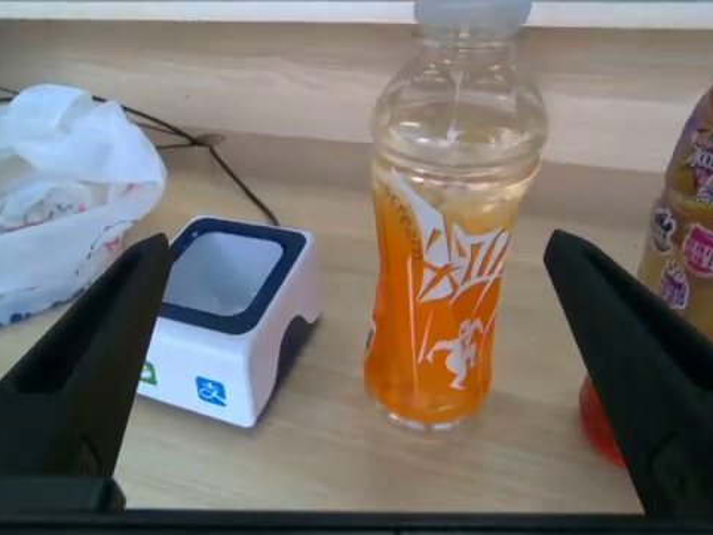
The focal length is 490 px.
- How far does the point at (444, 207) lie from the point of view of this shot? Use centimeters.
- I'd estimate 19 centimeters.
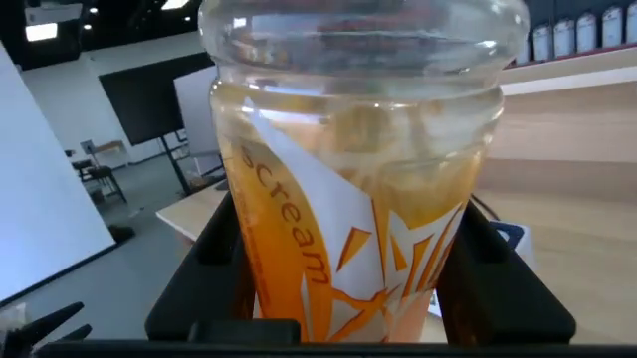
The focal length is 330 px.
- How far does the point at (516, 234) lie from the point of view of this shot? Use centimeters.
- I'd estimate 33 centimeters.
